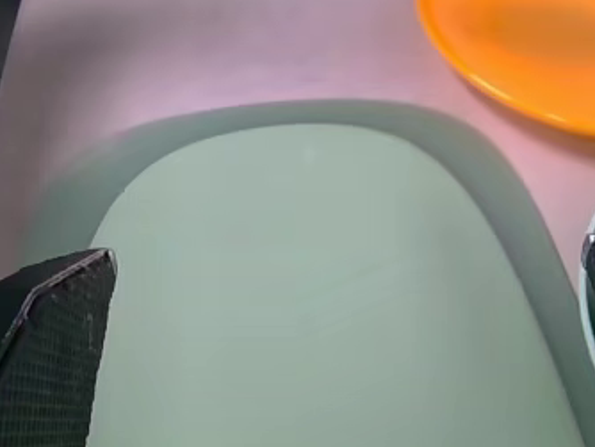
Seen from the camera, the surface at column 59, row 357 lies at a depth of 7.8 centimeters.
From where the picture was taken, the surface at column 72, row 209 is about 29.3 centimeters away.
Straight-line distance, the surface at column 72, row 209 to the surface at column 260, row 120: 9.2 centimeters.
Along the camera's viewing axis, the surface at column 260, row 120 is 32.1 centimeters out.
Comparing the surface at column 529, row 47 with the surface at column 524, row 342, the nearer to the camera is the surface at column 524, row 342.
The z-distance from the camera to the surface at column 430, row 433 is 23.1 centimeters.
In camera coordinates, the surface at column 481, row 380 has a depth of 24.1 centimeters.
